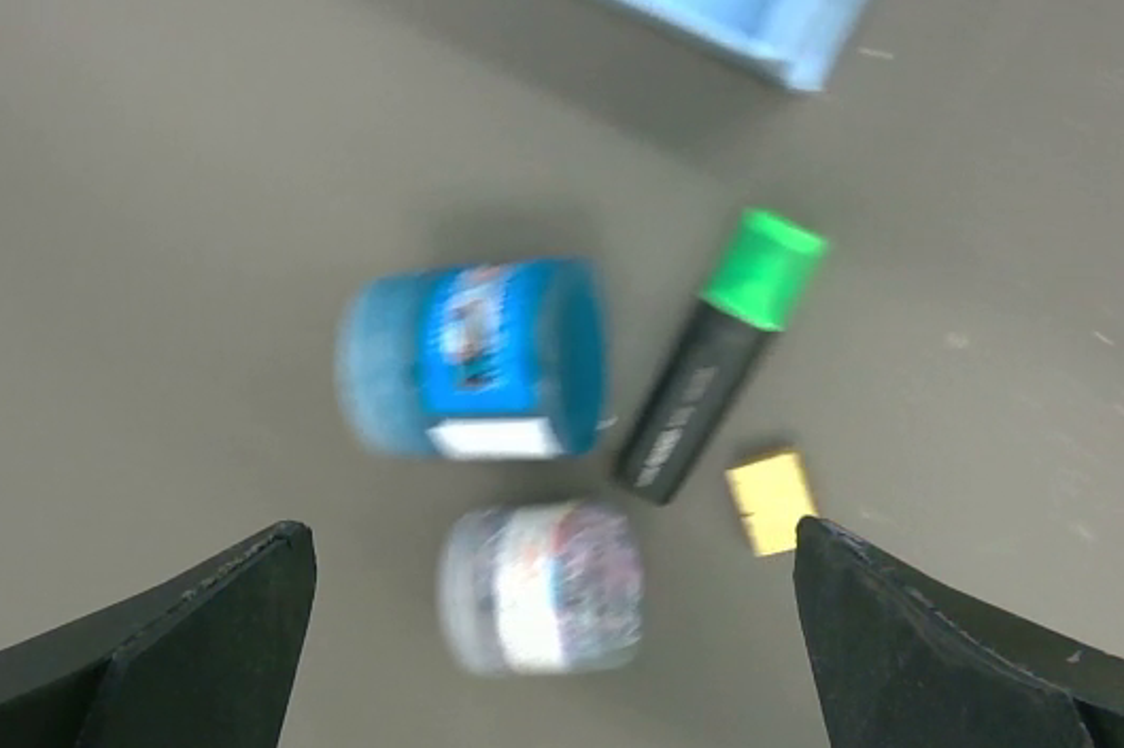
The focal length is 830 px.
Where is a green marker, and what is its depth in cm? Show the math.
Position in the image: (748, 300)
Edges: (644, 495), (789, 221)
Size in pixels = √((789 - 644)² + (495 - 221)²) = 310 px
Physical size ≈ 10.4 cm
Distance from the camera = focal length · physical size / size in pixels = 830 · 10.4 / 310 = 27.8 cm
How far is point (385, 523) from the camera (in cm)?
34.9
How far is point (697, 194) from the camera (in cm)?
27.9
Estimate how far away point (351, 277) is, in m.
0.330
